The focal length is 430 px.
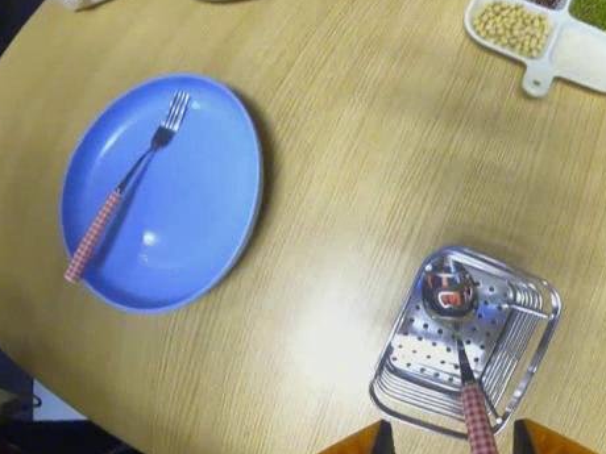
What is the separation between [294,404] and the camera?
29.4cm

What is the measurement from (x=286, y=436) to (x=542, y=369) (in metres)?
0.199

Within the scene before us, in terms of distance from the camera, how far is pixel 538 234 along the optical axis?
0.270 metres

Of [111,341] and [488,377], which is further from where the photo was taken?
[111,341]

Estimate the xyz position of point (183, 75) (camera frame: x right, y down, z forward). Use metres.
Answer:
(-0.108, -0.140, 0.330)

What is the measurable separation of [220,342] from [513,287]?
0.219 m

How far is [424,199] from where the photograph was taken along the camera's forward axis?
0.297m

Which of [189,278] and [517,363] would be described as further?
[189,278]

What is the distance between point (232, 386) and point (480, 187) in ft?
0.826

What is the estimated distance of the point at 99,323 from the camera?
13.75 inches

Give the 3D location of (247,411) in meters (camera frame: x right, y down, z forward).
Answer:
(-0.052, 0.156, 0.302)

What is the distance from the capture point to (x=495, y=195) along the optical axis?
284mm

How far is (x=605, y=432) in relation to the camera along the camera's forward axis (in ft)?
0.745

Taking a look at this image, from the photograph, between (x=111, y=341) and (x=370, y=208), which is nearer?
(x=370, y=208)

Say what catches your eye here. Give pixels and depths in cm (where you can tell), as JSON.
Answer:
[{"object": "divided tray", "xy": [560, 20], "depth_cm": 27.8}, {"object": "wire holder", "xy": [473, 336]}]

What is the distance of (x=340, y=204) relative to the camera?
31.3 centimetres

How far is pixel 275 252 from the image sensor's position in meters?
0.319

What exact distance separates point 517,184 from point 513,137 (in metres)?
0.043
